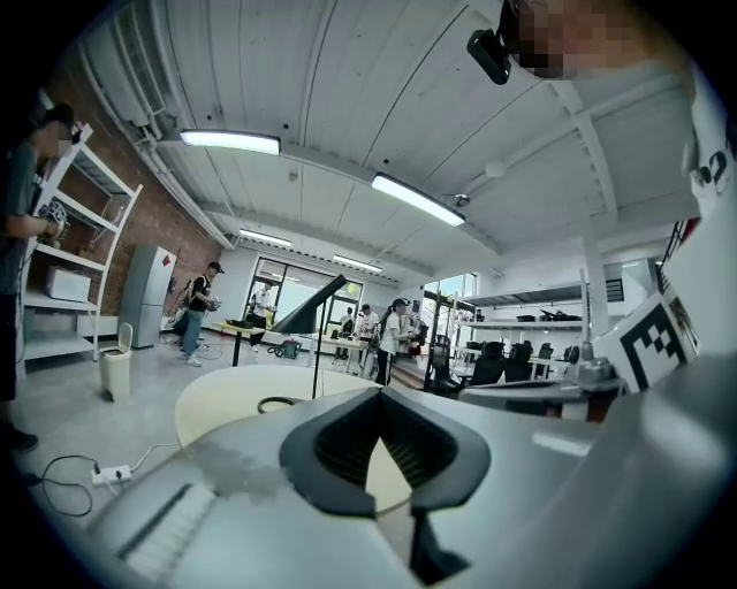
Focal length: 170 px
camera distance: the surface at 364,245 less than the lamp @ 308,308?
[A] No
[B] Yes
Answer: A
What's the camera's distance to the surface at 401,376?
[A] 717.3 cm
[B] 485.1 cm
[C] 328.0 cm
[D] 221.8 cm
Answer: C
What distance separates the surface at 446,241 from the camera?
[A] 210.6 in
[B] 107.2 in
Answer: B
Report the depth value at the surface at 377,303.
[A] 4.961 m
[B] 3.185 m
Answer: A
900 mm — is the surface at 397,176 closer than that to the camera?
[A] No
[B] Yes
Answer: A
